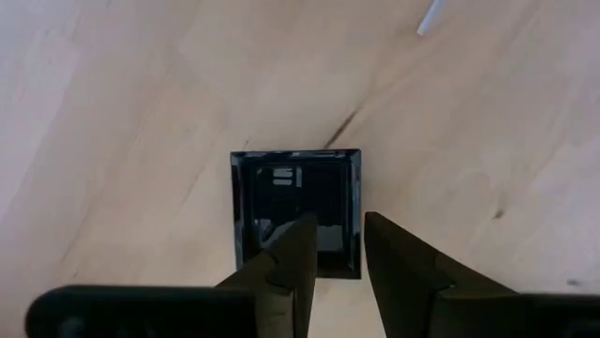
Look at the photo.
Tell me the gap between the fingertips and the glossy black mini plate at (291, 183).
45 mm

